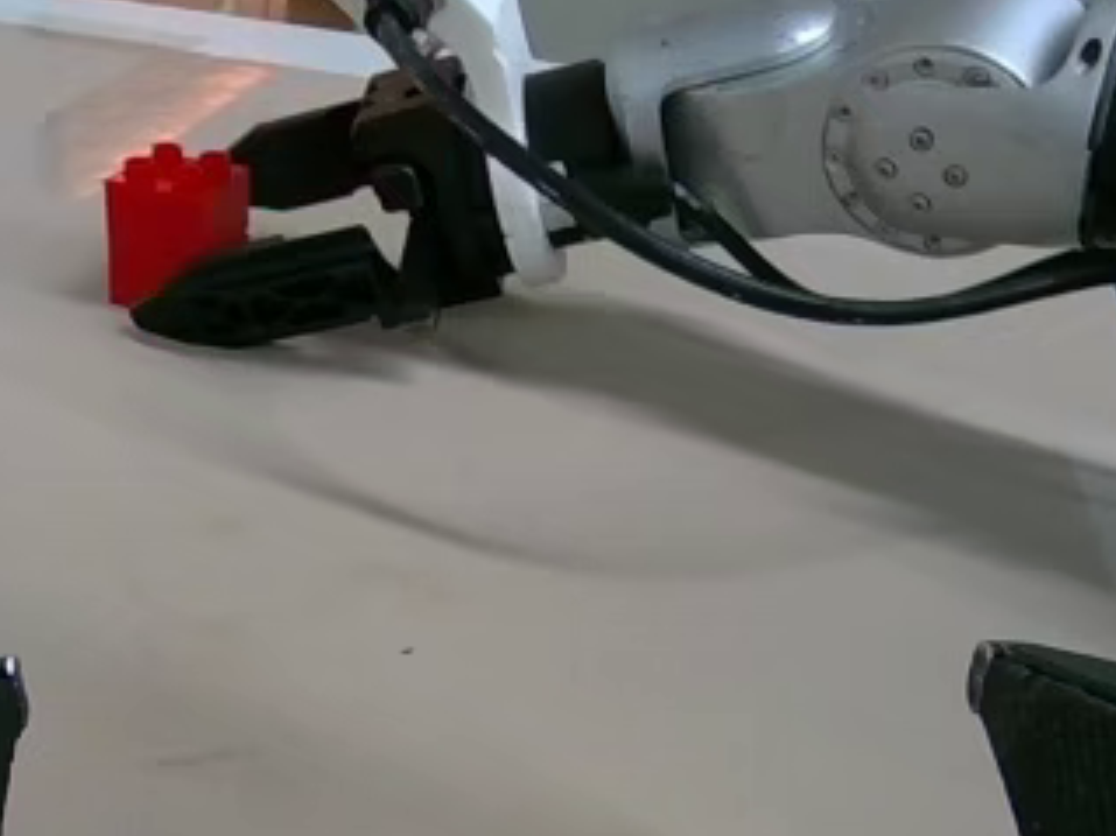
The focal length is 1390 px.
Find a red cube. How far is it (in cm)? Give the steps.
Pixel: (166, 215)
Edges: (106, 223), (246, 223)
Size in the image = 246 − 106 = 140 px
Real size ≈ 3.9 cm
Distance from the camera = focal length × real size ÷ size in the image = 1390 × 3.9 ÷ 140 = 38.7 cm
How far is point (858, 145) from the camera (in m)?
0.33
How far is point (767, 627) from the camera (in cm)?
29.2
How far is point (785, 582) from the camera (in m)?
0.31
